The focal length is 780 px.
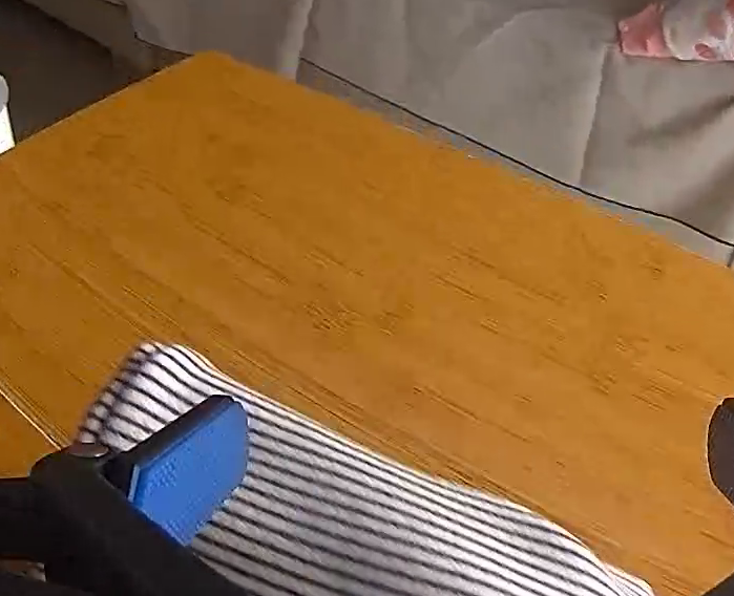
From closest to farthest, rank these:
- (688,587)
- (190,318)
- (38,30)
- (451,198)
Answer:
1. (688,587)
2. (190,318)
3. (451,198)
4. (38,30)

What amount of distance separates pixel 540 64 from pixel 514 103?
0.204 ft

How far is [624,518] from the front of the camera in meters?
0.268

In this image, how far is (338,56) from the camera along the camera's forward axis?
1035 mm

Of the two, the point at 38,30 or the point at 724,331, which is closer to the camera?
the point at 724,331

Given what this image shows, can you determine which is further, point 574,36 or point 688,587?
point 574,36

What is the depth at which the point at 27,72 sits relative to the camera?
153.5 centimetres

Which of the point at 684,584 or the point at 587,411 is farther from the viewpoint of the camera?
the point at 587,411

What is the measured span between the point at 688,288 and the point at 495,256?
0.097m

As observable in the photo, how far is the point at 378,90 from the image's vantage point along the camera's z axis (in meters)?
1.018

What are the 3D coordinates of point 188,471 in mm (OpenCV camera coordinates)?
(-29, 28, 120)

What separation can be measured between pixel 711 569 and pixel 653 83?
63.6 cm

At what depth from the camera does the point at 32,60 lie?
61.80 inches

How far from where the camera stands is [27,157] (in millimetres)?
421

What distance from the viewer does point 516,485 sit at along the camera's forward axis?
0.279 m

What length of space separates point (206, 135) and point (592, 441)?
0.278 metres

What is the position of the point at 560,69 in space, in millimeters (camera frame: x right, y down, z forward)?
(213, -254, 829)

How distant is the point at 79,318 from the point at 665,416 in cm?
25.3

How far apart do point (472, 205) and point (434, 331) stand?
96 mm

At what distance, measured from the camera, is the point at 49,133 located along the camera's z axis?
1.435 ft

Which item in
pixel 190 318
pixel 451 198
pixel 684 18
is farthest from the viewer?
pixel 684 18

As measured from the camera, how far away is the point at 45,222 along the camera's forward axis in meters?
0.377

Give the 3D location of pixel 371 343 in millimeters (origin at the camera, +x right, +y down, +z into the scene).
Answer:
(2, 19, 330)
